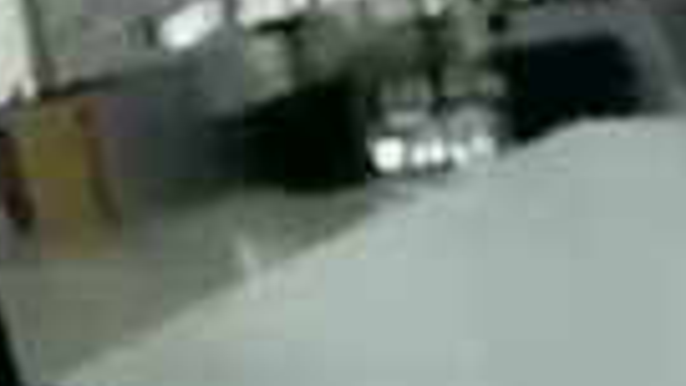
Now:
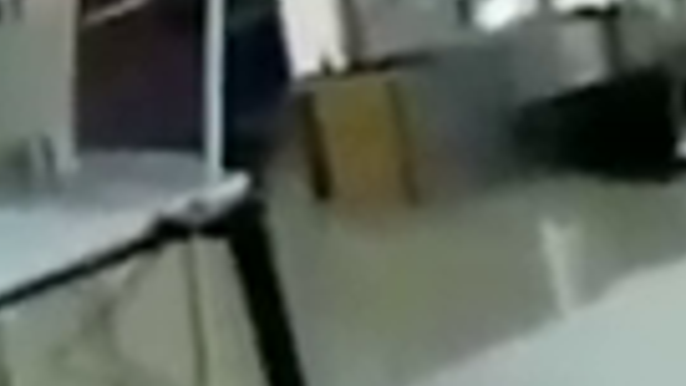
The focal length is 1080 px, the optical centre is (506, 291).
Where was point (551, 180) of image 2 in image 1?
[242, 196]
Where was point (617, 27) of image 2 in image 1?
[301, 39]
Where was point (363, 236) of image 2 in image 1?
[64, 261]
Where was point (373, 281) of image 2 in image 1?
[76, 295]
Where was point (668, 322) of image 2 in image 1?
[327, 281]
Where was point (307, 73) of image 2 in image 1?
out of view
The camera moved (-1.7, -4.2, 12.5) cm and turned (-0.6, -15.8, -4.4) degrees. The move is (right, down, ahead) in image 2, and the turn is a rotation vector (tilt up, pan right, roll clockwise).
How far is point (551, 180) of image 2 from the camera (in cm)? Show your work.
Match in image 1: (242, 196)
Lens distortion: small
Corrected for the turn = (242, 196) rotated by (0.6, 15.8, 4.4) degrees = (553, 179)
Disparity in x = 553 - 551 = 2 px, too small to triangulate
Depth ~ 543.6 cm
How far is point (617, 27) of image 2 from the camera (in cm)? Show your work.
Match in image 1: (301, 39)
Lens distortion: too large to triangulate
Depth ~ 539.4 cm
